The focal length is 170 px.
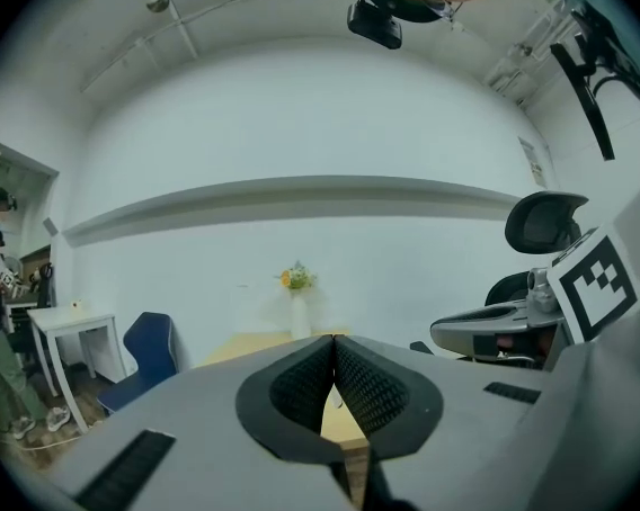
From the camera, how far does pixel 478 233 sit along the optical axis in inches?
37.85

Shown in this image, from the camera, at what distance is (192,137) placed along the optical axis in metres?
0.788

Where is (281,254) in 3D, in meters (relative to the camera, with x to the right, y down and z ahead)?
(-0.215, -0.003, 0.929)

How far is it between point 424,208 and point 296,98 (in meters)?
1.046

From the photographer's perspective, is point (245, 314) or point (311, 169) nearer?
point (311, 169)

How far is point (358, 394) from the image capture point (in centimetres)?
7.7

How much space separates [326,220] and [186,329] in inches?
43.59

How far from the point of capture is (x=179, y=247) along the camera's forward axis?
92.4cm

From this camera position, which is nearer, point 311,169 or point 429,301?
point 311,169

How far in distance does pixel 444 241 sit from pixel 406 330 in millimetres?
628

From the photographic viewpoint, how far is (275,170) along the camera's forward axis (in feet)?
2.524

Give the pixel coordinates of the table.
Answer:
[241, 348]

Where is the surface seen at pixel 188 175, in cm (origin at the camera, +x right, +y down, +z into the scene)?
(-73.6, -44.4, 77.2)

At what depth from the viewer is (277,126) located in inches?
30.80

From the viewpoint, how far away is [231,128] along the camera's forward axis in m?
0.788

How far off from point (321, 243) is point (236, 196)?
0.589 meters

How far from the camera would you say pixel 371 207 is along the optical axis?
95.9 cm

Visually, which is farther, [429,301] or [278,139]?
[429,301]
